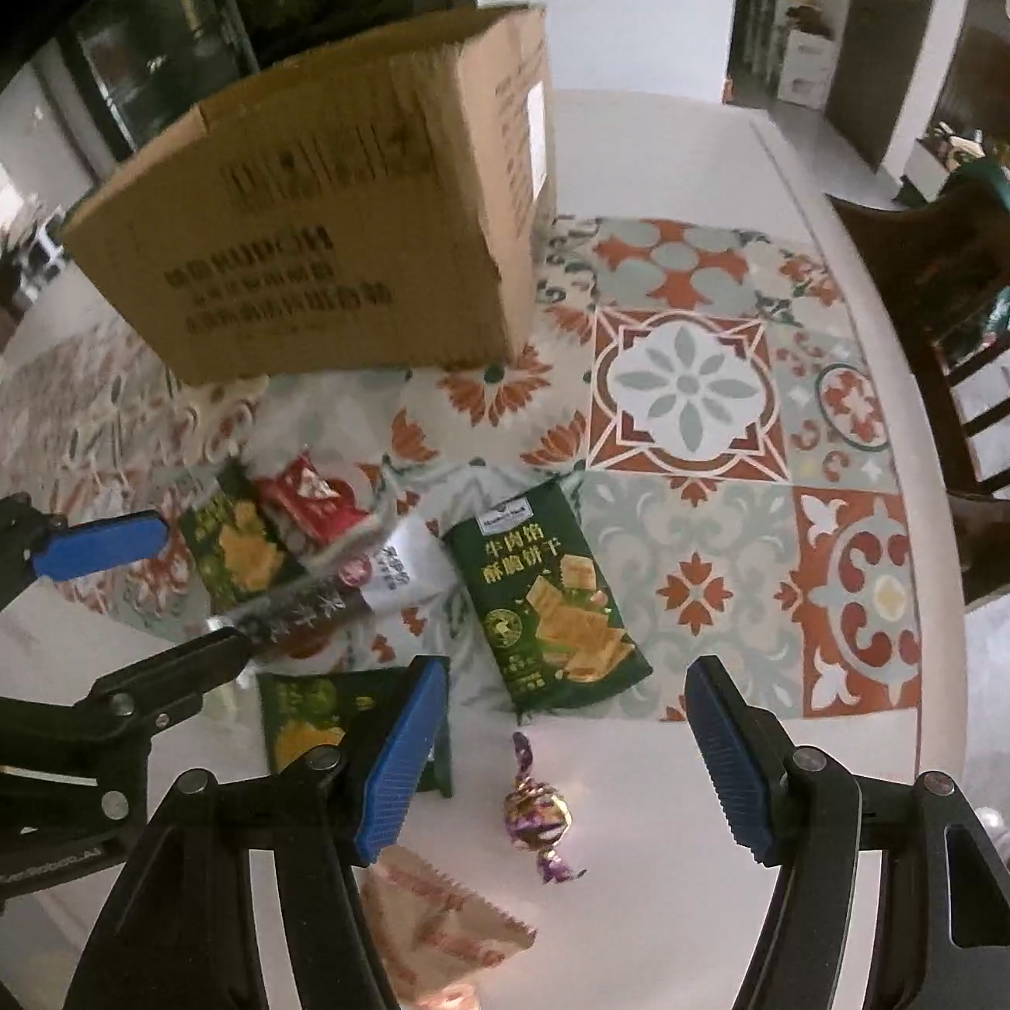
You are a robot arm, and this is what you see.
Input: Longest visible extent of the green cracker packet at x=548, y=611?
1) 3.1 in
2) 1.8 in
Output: 1)
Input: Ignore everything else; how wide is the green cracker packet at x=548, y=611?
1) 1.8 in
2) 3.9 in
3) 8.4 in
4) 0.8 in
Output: 1)
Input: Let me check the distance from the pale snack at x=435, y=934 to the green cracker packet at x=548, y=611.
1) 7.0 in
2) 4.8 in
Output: 2)
